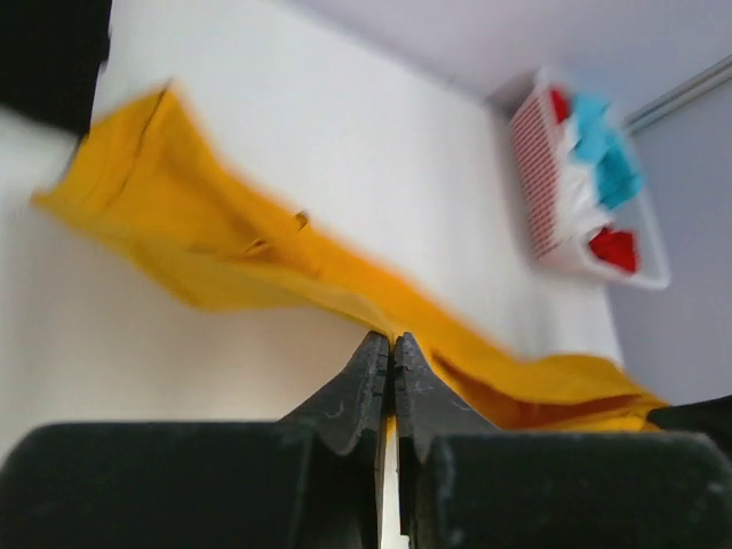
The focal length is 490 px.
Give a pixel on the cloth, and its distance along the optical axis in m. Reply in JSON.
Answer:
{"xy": [253, 245], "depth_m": 0.454}

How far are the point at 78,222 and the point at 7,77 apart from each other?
0.119 m

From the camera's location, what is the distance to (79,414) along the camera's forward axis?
14.07 inches

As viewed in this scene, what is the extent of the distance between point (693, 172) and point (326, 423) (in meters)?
0.951

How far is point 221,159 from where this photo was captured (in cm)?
48.3

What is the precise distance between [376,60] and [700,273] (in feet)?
2.055

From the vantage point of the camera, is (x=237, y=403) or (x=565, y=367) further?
(x=565, y=367)

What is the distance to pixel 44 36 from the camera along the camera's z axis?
412mm

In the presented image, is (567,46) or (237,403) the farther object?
(567,46)

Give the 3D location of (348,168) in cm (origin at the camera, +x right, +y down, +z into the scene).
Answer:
(-2.0, -12.6, 58.8)

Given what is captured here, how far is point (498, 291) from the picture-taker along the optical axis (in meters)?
0.671

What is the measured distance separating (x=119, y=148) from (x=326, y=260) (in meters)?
0.209

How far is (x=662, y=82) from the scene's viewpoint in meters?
0.819

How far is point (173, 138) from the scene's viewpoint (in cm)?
45.4

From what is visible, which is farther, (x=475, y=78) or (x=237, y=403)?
(x=475, y=78)

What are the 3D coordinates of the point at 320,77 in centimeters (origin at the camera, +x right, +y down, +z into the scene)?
(-5.5, -24.4, 61.5)

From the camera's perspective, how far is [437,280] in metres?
0.608

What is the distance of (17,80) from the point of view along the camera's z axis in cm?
39.2
